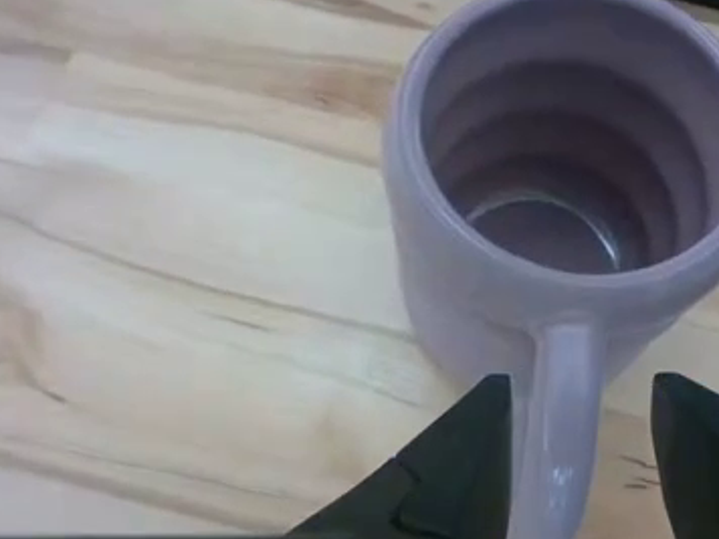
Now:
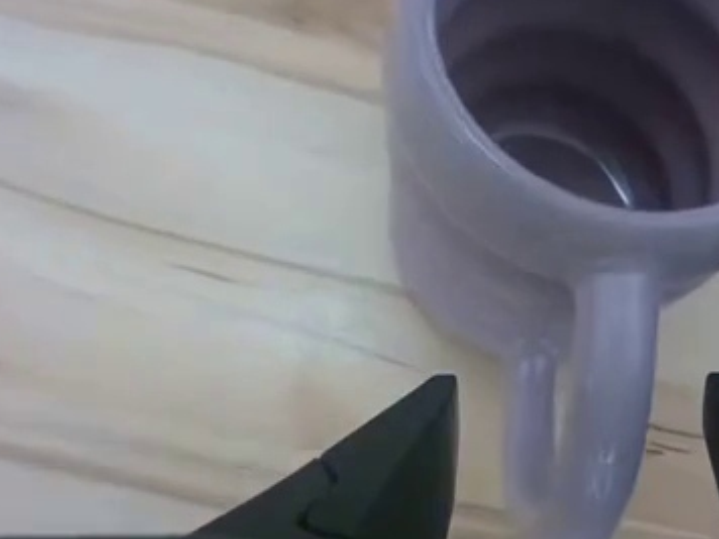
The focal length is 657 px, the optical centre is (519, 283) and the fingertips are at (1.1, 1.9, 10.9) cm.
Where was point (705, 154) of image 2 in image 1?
[673, 211]
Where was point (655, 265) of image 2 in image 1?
[599, 319]
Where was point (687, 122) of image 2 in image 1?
[657, 184]
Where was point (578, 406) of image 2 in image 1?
[538, 434]
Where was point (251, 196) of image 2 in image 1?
[285, 256]
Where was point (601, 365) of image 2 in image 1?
[555, 400]
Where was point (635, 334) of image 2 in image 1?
[582, 375]
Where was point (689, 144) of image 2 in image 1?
[660, 203]
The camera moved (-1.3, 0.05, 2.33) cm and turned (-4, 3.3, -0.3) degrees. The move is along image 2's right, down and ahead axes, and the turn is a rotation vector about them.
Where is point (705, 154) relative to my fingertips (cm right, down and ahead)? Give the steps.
Match in image 1: (673, 211)
Lens distortion: small
Without the rotation = (673, 211) rotated by (4, -3.3, 0.3) degrees = (635, 166)
Shift in x = 635 - 705 = -70 px
Pixels from centre = 635 - 519 = 116 px
Depth = (focal length * move right - pixels from centre * move ahead) / shift = (657 * (-1.3) - 116 * 2.33) / (-70) = (-854.1 - 270.28) / (-70) = -1124.38 / (-70) = 16.1 cm
Right of the camera = (x - centre x) * depth / focal length = (705 - 519) * 16.1 / 657 = 4.6 cm
Down from the camera = (y - centre y) * depth / focal length = (154 - 283) * 16.1 / 657 = -3.2 cm
From the fingertips = (right, down, depth) - fingertips = (4.6, -3.2, 16.1) - (1.1, 1.9, 10.9) = (3.5, -5.1, 5.2) cm
Would the fingertips close on that exact spot? no
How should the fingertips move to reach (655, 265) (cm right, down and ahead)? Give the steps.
Match in image 1: (599, 319)
Lens distortion: small
Without the rotation = (599, 319) rotated by (4, -3.3, 0.3) degrees = (561, 273)
Shift in x = 561 - 655 = -94 px
Pixels from centre = 561 - 519 = 42 px
Depth = (focal length * move right - pixels from centre * move ahead) / shift = (657 * (-1.3) - 42 * 2.33) / (-94) = (-854.1 - 97.86) / (-94) = -951.96 / (-94) = 10.1 cm
Right of the camera = (x - centre x) * depth / focal length = (655 - 519) * 10.1 / 657 = 2.1 cm
Down from the camera = (y - centre y) * depth / focal length = (265 - 283) * 10.1 / 657 = -0.3 cm
From the fingertips = (right, down, depth) - fingertips = (2.1, -0.3, 10.1) - (1.1, 1.9, 10.9) = (1.0, -2.2, -0.8) cm
Would the fingertips close on that exact spot? no
